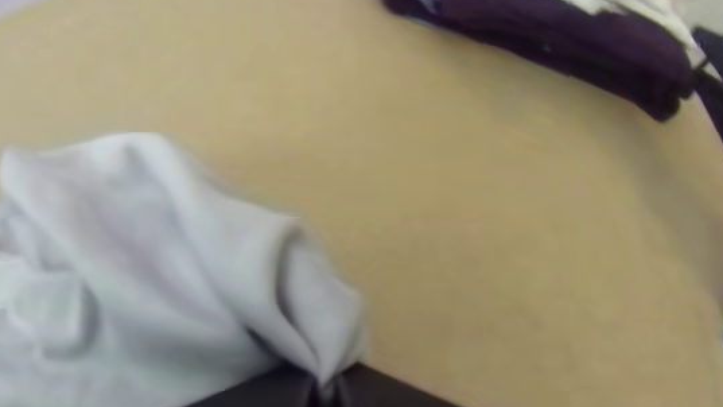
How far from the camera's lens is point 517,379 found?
26.7 centimetres

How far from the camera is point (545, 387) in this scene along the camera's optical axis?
269 mm

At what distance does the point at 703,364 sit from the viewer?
0.309m

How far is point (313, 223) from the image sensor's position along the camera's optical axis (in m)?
0.293

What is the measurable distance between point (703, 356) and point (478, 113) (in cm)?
29.8

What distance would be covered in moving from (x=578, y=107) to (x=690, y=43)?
0.552ft

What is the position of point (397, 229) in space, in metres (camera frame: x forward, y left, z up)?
(0.304, -0.024, -0.017)

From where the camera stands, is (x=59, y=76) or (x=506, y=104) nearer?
(x=59, y=76)

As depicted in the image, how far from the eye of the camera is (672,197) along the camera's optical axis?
40.4cm

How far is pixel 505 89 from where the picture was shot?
0.412 m

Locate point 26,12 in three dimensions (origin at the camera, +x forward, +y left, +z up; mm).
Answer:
(346, 326, 202)

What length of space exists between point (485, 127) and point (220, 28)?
0.241 metres

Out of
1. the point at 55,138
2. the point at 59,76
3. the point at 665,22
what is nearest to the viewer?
the point at 55,138

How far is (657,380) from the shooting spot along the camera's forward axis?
290 millimetres

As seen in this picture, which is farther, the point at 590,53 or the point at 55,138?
the point at 590,53

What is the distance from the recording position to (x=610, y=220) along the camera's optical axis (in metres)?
0.360

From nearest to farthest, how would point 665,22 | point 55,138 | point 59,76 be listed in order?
point 55,138
point 59,76
point 665,22

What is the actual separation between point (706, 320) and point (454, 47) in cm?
35.3

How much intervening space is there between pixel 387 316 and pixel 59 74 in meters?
0.318

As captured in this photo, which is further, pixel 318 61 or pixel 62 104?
pixel 318 61

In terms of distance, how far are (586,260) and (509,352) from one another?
0.109m

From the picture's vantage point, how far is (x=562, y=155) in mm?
384

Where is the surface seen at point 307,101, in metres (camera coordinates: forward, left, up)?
(0.346, 0.040, 0.078)
